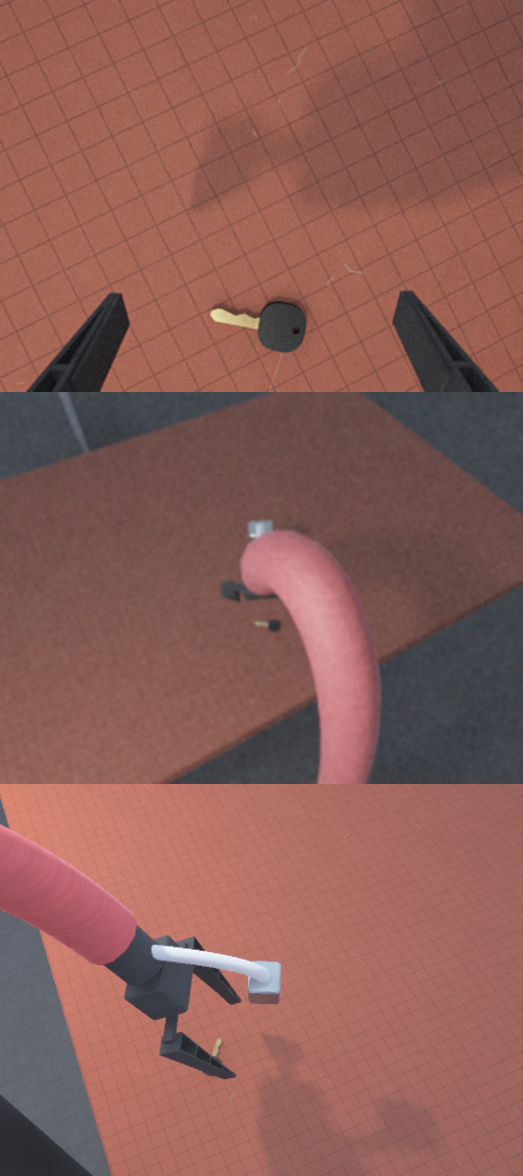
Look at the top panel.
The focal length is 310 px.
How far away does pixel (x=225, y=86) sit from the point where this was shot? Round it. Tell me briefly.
Maybe 0.17m.
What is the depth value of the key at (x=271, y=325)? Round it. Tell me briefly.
Depth: 0.17m.
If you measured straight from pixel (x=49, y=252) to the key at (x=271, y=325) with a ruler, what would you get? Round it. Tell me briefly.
That's roughly 0.12m.
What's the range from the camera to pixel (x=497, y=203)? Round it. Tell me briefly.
Somewhere near 0.18m.
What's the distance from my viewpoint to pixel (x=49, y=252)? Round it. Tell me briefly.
0.16m or so.
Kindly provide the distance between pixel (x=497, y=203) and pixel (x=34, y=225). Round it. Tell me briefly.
About 0.25m apart.
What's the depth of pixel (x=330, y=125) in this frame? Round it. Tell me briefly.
The depth is 0.17m.
